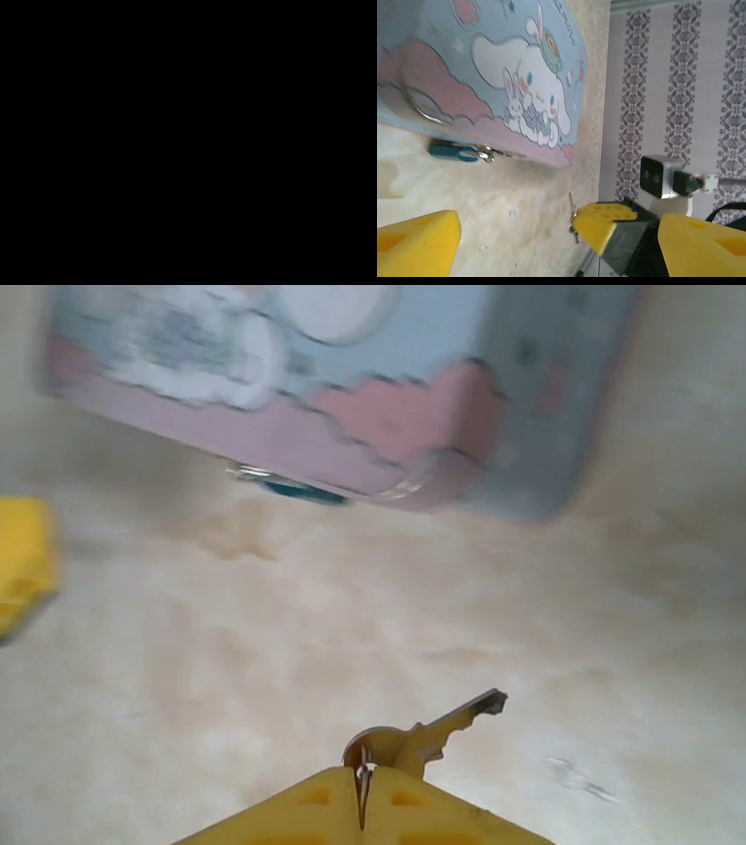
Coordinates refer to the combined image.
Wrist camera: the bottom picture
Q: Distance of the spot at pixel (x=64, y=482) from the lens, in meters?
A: 0.344 m
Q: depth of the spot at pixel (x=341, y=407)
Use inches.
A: 4.2 in
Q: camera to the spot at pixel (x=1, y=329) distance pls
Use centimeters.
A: 41.6 cm
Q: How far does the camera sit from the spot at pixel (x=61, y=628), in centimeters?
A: 34.2 cm
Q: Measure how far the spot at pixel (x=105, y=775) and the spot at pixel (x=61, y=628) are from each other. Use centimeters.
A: 9.9 cm
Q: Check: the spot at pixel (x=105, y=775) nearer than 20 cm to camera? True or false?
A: False
